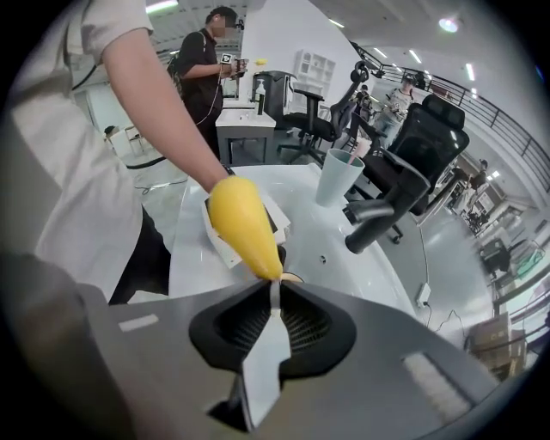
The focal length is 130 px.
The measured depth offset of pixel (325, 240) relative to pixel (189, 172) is 8.5 cm.
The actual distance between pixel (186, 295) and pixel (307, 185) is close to 36.3 cm.
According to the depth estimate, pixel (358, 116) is 94.5 cm from the camera.
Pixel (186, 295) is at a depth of 15.1 cm.
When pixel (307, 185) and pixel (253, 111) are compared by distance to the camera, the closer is pixel (307, 185).
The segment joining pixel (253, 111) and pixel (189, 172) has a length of 127.6 cm.
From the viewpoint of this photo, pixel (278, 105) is 182.4 cm away.
